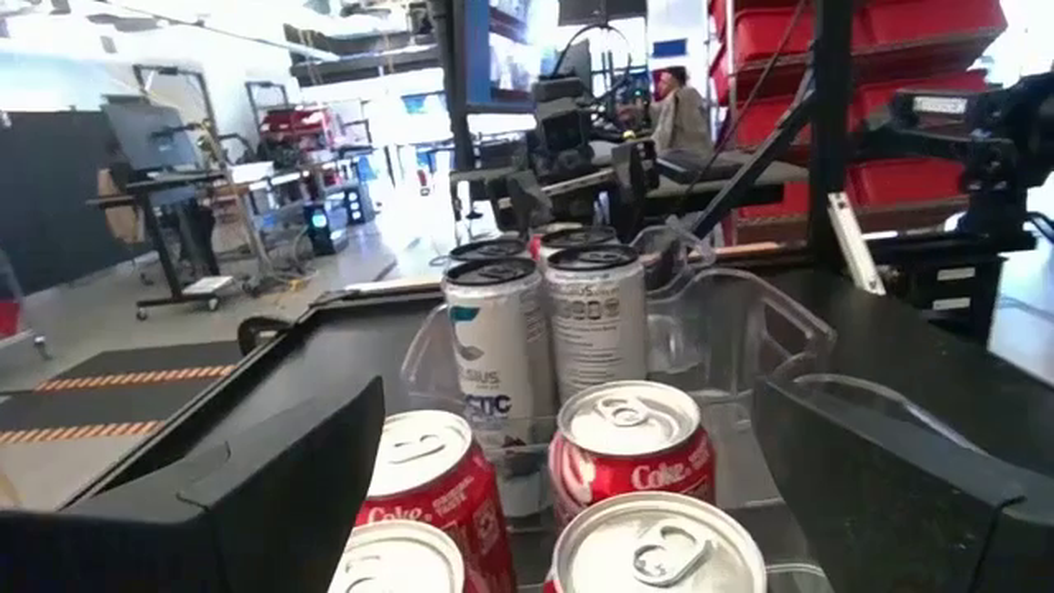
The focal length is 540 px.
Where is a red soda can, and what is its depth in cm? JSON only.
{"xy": [392, 546], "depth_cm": 15.5}
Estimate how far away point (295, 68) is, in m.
5.30
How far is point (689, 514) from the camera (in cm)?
15.5
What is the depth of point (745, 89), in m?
2.54
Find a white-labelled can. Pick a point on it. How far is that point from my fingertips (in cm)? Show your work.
Where the fingertips would meet: pixel (581, 395), depth ≈ 11.0 cm
White-labelled can: pixel (595, 274), depth ≈ 28.7 cm
Forward = object depth − fingertip depth = 28.7 − 11.0 = 17.7 cm
Right of the fingertips ≈ 2.4 cm
Down from the fingertips ≈ -3.4 cm
Straight-line distance = √(forward² + right² + down²) = √(17.7² + 2.4² + (-3.4)²) = 18.2 cm
